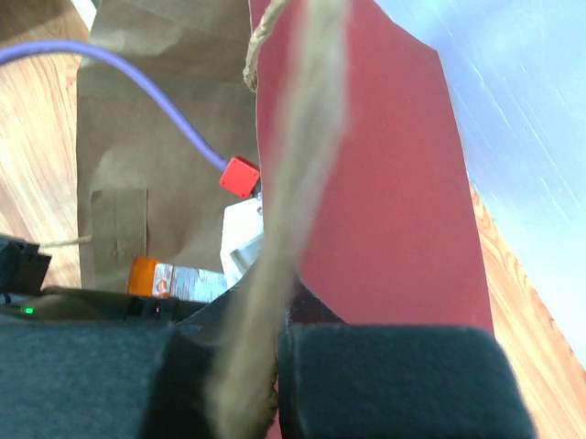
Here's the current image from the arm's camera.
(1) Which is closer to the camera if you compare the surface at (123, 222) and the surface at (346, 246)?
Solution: The surface at (346, 246).
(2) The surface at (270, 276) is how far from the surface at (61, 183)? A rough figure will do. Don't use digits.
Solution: Thirty-three centimetres.
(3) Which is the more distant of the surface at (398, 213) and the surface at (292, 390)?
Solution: The surface at (398, 213).
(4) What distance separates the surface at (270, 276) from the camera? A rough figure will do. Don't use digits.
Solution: Twelve centimetres.
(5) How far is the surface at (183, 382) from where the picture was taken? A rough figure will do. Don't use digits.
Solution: Four centimetres.
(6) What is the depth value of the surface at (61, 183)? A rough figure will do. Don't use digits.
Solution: Thirty-five centimetres.
